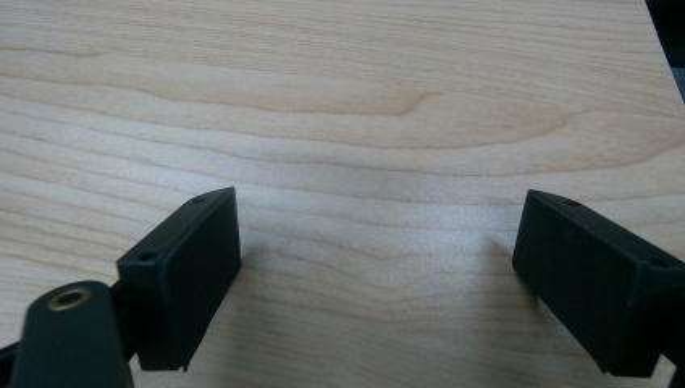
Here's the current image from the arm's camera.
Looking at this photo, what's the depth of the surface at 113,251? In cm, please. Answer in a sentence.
The surface at 113,251 appears at a camera distance of 13.4 cm.
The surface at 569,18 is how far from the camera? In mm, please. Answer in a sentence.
The surface at 569,18 lies at roughly 168 mm from the camera.
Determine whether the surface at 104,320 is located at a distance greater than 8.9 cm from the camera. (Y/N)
N
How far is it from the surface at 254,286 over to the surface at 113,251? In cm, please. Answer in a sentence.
The segment joining the surface at 254,286 and the surface at 113,251 has a length of 5.7 cm.
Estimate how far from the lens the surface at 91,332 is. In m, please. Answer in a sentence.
In camera coordinates, the surface at 91,332 has a depth of 0.053 m.
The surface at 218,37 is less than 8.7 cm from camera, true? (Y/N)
N
